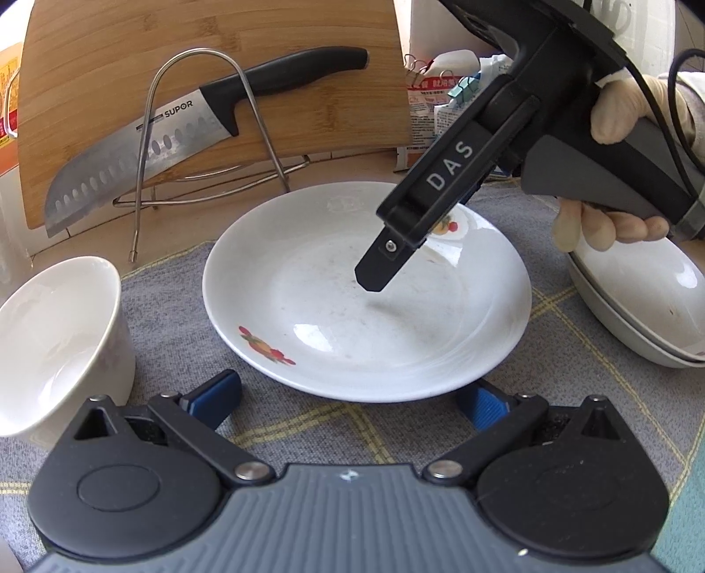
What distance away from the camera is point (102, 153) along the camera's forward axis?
0.181 meters

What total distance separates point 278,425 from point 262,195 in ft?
0.741

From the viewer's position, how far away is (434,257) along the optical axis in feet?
0.718

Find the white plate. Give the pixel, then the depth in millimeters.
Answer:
[366, 309], 185 millimeters

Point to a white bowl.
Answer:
[57, 344]

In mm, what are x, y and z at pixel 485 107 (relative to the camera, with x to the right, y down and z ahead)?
(50, -68, 97)

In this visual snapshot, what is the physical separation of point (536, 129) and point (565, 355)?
128 mm

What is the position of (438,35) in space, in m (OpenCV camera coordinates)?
(0.116, -0.336, 0.313)

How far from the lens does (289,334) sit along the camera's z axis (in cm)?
16.9

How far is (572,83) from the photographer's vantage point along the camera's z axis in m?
0.092

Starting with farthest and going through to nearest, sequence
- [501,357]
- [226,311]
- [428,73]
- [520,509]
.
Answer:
[428,73], [226,311], [501,357], [520,509]

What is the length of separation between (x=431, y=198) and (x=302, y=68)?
0.576ft

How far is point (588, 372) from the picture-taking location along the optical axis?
0.502 ft

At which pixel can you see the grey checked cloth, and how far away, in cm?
[176,322], 17.9 cm

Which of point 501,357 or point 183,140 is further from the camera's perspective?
point 183,140

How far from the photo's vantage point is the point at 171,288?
0.201 m

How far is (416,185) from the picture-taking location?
10.8 cm

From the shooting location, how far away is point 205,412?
10.5 cm

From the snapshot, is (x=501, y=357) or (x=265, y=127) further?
(x=265, y=127)

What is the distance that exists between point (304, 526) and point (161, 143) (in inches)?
9.99
